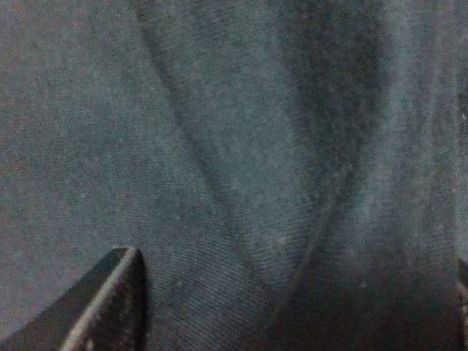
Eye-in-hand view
Operator: Q: how far are the fingertips from the fabric ridge @ (323, 156)? I need it in cm. Number only.
Robot: 3
